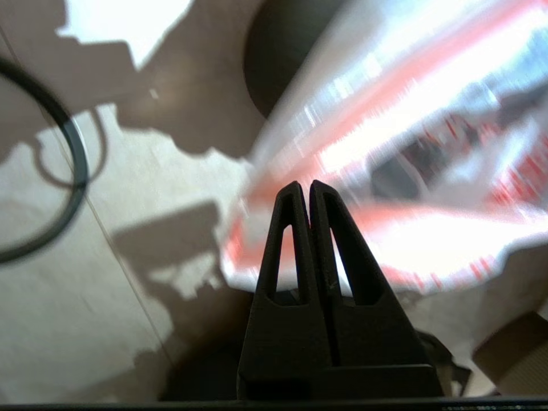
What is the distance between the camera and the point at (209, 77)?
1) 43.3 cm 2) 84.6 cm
1)
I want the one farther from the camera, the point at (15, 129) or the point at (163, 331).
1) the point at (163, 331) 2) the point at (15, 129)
1)
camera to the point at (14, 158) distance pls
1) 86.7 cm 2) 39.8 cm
2)
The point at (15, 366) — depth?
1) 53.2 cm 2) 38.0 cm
1)
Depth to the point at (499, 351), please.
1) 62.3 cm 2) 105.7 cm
2)
